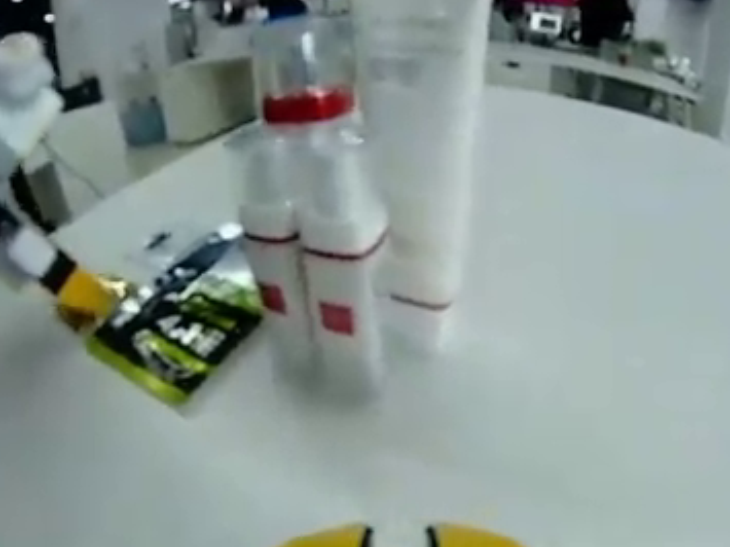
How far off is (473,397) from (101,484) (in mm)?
197

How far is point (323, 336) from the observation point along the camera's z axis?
18.5cm

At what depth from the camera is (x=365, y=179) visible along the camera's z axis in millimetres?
152

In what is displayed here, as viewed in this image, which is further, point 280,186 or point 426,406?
point 426,406

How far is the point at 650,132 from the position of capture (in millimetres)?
695

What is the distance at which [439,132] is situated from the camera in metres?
0.163

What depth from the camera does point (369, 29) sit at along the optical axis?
0.154 metres

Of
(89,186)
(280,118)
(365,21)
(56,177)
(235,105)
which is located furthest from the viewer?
(235,105)

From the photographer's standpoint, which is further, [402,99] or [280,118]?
[280,118]

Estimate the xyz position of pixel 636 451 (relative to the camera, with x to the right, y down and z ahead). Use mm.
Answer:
(130, 82, 164)

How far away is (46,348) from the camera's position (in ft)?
0.856

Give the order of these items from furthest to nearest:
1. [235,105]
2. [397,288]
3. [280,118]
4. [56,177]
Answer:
[235,105] → [56,177] → [397,288] → [280,118]

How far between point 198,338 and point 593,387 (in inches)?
9.09

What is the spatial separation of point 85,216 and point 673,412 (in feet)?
2.019

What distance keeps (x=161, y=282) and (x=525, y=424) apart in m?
0.271

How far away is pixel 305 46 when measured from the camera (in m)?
0.174

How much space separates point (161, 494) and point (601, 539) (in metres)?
0.197

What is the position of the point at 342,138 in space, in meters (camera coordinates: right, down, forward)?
(-0.009, -0.051, 0.158)

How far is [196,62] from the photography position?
2.989 meters

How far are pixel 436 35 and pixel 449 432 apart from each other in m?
0.170

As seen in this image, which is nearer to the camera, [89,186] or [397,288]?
[397,288]

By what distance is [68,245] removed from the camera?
404mm

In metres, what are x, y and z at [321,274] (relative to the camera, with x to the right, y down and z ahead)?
(-0.017, 0.000, 0.166)
